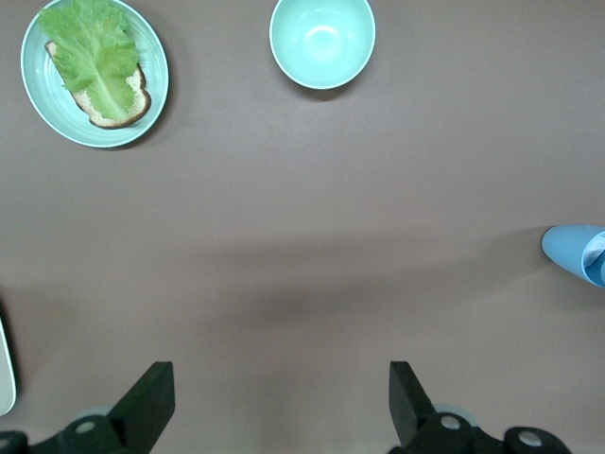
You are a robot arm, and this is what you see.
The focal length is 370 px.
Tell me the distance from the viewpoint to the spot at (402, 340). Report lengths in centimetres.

60.1 centimetres

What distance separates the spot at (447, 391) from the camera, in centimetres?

61.8 centimetres

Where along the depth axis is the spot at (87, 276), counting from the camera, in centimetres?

57.9 centimetres

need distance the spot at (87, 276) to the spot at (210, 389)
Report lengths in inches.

10.7 inches

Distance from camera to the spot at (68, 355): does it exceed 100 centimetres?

no

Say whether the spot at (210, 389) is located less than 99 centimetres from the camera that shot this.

yes

